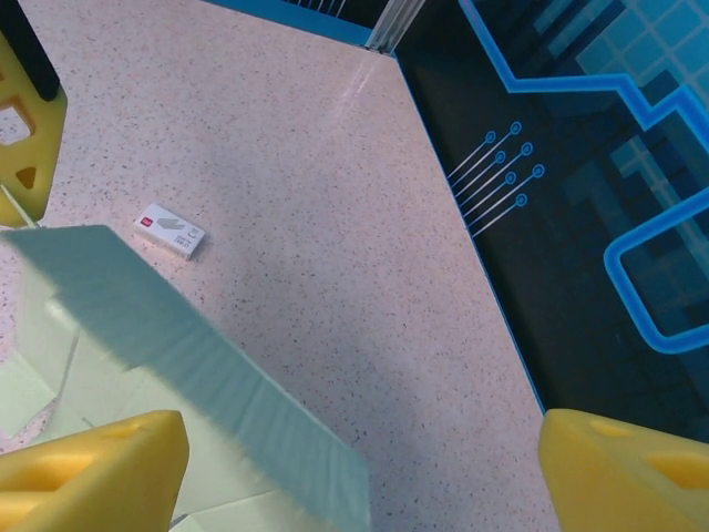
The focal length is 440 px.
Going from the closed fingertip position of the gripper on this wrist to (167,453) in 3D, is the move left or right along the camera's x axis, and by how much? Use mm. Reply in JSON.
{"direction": "left", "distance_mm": 39}

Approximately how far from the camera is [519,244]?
59.1cm

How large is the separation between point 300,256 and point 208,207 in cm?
10.8

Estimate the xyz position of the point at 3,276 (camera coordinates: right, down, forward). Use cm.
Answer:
(-27.3, 0.5, 33.2)

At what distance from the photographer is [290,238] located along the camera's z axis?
0.48m

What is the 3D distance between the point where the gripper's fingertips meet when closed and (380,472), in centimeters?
34.5

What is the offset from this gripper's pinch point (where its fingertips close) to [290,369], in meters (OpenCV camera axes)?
(-0.063, 0.059, 0.316)

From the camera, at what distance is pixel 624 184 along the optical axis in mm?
476

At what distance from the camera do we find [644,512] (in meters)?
0.06

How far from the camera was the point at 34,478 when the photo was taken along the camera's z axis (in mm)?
71

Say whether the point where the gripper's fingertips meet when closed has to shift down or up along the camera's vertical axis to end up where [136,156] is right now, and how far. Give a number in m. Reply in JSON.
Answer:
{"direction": "up", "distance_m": 0.150}

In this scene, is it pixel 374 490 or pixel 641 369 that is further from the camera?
pixel 641 369

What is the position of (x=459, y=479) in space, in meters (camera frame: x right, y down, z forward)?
(0.105, 0.212, 0.438)

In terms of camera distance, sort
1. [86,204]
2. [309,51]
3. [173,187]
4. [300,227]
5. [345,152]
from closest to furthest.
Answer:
1. [86,204]
2. [173,187]
3. [300,227]
4. [345,152]
5. [309,51]

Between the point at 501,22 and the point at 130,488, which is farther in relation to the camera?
the point at 501,22

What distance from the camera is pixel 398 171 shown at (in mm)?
627

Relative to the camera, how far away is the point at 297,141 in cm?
55.8

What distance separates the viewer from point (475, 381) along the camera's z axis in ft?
1.67

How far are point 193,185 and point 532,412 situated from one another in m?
0.47

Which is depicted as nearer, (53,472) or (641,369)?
(53,472)

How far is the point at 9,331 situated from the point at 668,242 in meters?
0.59

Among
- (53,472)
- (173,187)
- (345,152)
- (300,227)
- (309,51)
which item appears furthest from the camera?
(309,51)

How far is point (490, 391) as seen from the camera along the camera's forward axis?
20.17 inches

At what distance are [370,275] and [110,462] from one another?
0.45 m

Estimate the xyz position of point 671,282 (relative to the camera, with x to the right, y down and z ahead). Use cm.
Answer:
(32.2, 1.2, 43.8)

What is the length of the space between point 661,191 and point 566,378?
241 millimetres

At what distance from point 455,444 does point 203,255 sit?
0.32m
